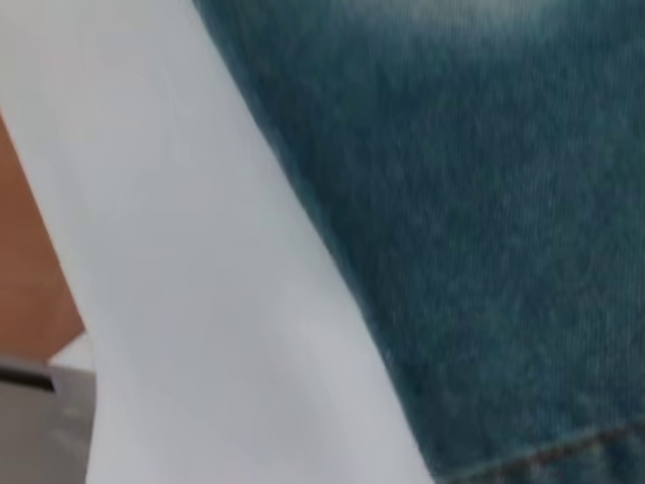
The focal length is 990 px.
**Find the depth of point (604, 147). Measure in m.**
Approx. 0.241 m.

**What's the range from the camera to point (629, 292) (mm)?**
Approx. 227 mm.

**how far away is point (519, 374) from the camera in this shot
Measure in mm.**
Approx. 231 mm.

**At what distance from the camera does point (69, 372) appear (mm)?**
Approx. 781 mm.

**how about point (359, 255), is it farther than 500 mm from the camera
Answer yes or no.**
No.

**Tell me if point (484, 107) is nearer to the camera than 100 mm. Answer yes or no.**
No.

